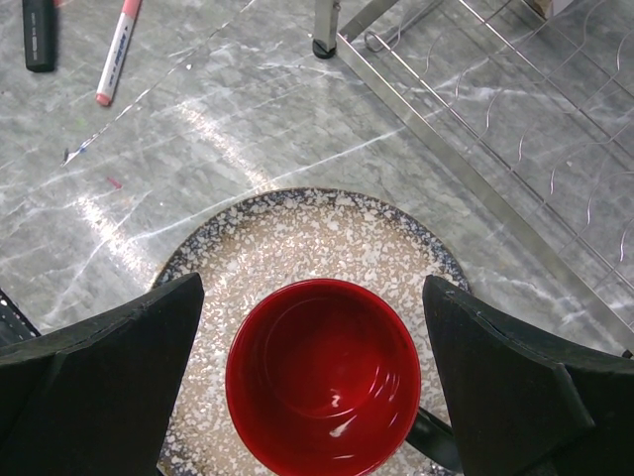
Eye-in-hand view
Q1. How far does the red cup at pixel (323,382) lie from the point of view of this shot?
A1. 0.298 m.

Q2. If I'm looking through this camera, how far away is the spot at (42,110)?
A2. 0.362 m.

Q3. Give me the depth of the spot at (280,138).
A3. 0.358 m.

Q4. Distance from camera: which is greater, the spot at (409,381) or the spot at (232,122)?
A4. The spot at (232,122).

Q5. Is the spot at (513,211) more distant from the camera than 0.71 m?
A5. Nope.

